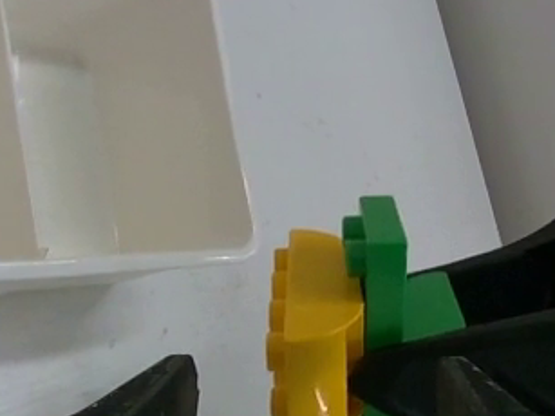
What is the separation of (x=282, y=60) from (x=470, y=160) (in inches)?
9.72

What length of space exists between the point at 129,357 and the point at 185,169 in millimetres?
102

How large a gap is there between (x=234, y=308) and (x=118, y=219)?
8.9 centimetres

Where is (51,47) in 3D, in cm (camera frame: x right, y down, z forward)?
(-11.2, -7.8, 37.7)

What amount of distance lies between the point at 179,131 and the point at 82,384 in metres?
0.130

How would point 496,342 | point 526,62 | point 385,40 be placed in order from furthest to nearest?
point 526,62, point 385,40, point 496,342

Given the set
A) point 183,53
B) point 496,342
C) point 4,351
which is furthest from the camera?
point 183,53

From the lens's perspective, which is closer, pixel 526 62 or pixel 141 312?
pixel 141 312

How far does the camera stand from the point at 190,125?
1.125 ft

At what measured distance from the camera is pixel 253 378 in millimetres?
416

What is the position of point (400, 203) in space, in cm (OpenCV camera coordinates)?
(9.9, -0.3, 56.9)

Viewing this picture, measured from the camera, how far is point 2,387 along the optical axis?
1.043 ft

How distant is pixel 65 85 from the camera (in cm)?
38.0

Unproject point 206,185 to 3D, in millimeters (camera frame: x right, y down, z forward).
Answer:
(-32, -10, 336)

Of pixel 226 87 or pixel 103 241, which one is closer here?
pixel 226 87

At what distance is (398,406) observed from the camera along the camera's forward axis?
170 millimetres

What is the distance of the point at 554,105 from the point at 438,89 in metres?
0.116

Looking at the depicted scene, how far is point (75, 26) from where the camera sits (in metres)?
0.365

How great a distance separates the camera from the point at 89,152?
37.9 centimetres

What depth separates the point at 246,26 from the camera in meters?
0.496

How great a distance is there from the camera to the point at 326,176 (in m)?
0.513

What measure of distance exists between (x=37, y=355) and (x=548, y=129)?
523 mm

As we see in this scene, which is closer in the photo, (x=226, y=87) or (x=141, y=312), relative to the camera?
(x=226, y=87)
